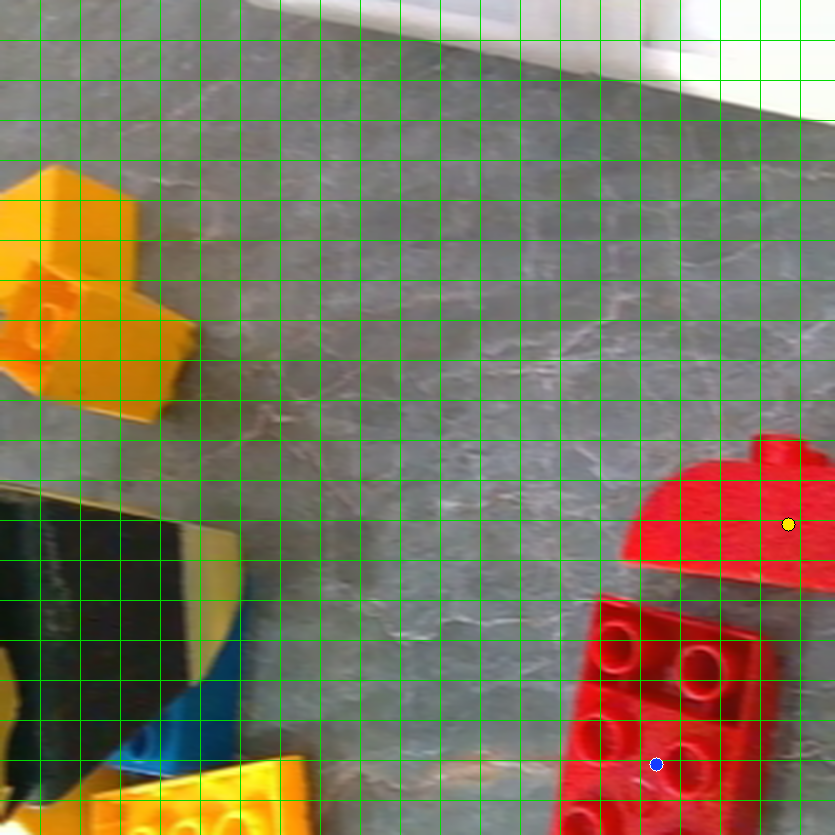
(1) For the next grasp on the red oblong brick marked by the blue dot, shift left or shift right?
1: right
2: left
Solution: 1
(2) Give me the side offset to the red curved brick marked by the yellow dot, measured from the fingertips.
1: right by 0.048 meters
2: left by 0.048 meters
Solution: 1
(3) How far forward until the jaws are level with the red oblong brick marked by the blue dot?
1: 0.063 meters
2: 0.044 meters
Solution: 2
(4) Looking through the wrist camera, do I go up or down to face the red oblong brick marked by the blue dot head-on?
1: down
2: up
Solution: 1
